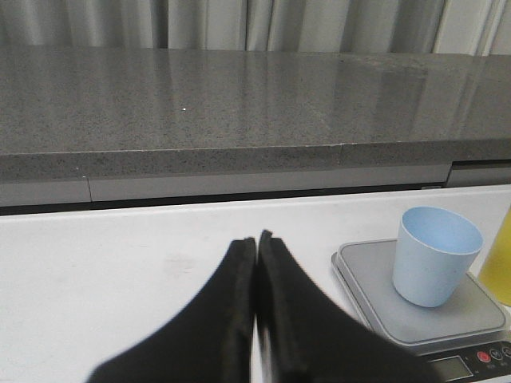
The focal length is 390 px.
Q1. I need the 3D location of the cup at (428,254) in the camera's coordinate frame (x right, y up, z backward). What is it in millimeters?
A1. (155, -73, -356)

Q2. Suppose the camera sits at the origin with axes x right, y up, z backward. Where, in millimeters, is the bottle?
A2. (284, -116, -467)

